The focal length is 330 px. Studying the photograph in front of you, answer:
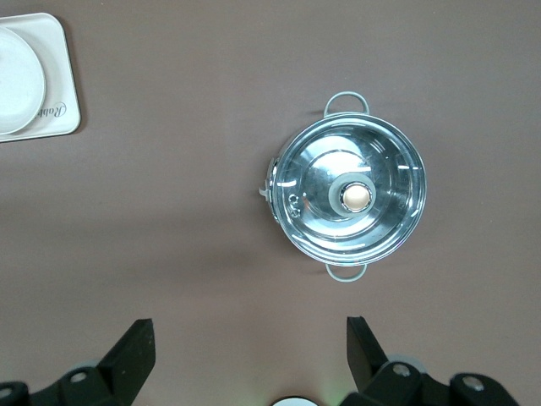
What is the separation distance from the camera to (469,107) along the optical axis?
61.1cm

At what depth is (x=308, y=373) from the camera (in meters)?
0.700

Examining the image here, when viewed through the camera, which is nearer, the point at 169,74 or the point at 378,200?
the point at 378,200

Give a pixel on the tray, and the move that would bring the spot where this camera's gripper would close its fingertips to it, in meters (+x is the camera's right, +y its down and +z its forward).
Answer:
(62, 113), offset (-0.398, -0.236, 0.465)

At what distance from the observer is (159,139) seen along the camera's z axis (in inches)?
25.10

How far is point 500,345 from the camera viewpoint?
678 mm

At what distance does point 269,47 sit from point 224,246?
0.393 m

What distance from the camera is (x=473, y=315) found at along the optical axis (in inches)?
26.39

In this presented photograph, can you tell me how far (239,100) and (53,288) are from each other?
55.5 cm

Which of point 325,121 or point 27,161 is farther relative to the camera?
point 27,161

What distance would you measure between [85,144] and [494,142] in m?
0.793

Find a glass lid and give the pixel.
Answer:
(350, 199)

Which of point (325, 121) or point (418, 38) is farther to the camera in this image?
point (418, 38)

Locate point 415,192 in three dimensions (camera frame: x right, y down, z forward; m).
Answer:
(0.229, -0.019, 0.523)

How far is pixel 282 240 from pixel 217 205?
0.487 ft

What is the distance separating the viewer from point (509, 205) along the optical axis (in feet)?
2.083

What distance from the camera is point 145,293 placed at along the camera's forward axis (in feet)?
2.245

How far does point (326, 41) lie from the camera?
1.976ft

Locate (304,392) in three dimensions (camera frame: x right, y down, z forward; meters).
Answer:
(0.070, 0.408, 0.706)

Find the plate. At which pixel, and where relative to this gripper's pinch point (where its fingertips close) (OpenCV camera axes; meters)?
[14,84], offset (-0.485, -0.291, 0.460)
